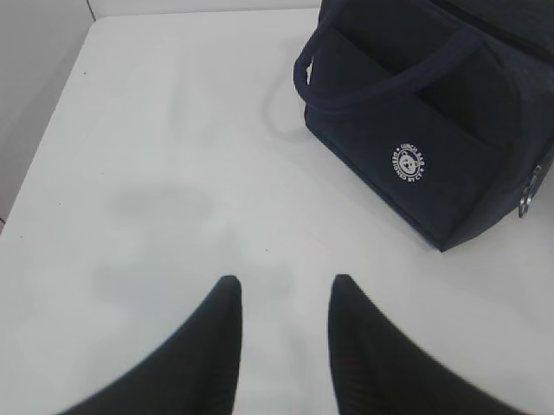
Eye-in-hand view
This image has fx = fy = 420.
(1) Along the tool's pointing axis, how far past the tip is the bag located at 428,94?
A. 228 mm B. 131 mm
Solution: A
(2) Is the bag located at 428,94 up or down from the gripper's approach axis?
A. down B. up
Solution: B
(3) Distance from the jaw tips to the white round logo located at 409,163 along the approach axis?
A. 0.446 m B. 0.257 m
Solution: B
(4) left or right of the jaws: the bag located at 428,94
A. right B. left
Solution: A
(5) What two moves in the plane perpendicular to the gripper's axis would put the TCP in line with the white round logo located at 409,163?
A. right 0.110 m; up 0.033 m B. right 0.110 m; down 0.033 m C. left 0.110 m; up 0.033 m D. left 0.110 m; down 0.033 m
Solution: B
